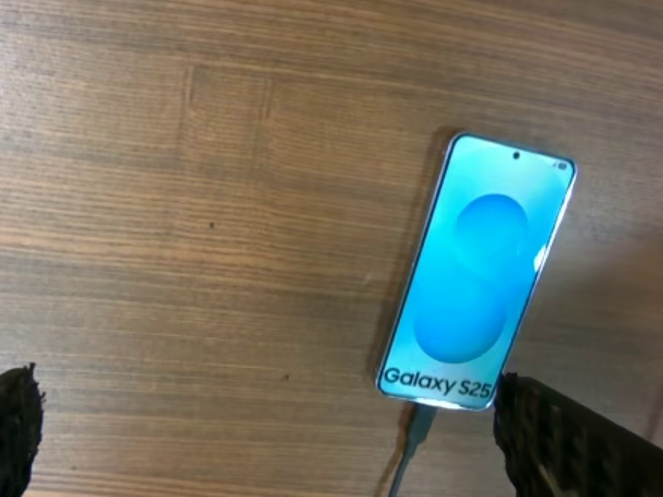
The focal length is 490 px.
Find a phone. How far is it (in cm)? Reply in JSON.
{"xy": [502, 191], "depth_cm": 24.4}
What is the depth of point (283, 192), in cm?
24.1
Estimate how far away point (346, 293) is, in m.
0.26
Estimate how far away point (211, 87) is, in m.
0.23
